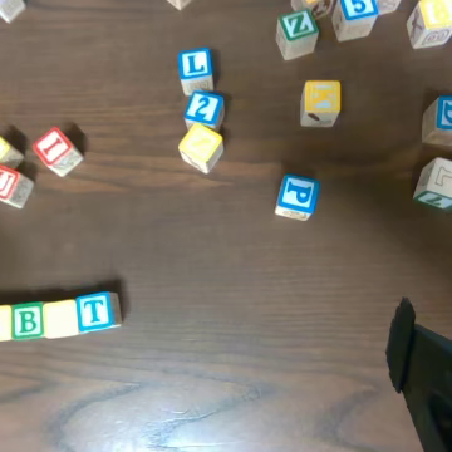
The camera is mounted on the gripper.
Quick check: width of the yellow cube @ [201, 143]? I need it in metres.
0.038
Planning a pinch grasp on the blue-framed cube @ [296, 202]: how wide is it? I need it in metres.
0.031
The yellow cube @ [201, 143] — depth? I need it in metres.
0.365
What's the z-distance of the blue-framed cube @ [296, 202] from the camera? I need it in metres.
0.341
